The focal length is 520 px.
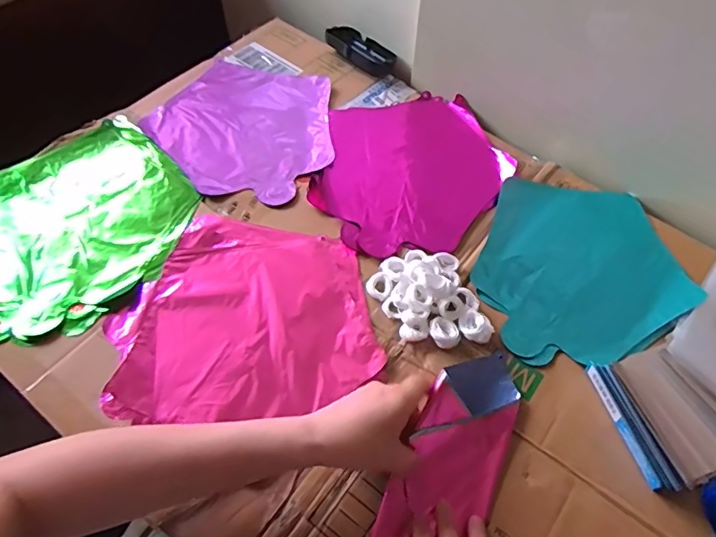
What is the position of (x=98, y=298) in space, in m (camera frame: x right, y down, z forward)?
(-0.259, 0.030, 0.527)

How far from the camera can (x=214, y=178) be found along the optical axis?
62.3cm

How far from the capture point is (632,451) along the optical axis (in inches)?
17.52

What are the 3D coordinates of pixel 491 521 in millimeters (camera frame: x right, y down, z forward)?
(113, 213, 429)

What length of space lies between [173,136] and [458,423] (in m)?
0.485

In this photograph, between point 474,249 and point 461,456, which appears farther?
point 474,249

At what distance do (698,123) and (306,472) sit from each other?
0.585 meters

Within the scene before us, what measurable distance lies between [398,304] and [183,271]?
0.228m

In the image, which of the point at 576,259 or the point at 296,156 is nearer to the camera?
the point at 576,259

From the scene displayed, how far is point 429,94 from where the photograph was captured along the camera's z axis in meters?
0.716

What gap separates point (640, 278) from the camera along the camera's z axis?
1.788ft

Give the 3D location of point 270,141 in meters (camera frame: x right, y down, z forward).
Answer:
(-0.110, -0.161, 0.658)

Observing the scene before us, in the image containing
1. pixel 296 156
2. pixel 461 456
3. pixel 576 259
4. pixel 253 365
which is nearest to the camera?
pixel 461 456

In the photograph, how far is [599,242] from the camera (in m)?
0.574

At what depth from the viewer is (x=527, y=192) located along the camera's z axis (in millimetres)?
621

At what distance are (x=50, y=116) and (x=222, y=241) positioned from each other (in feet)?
2.515

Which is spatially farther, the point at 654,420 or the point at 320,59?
the point at 320,59

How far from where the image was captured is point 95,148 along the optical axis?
0.635 meters

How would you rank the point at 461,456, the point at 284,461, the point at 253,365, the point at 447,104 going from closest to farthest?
the point at 284,461
the point at 461,456
the point at 253,365
the point at 447,104

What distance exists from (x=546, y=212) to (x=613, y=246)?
3.26 inches

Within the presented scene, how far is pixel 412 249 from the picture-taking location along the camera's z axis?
566mm

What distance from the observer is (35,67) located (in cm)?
98.5

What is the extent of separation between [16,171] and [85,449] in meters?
0.418
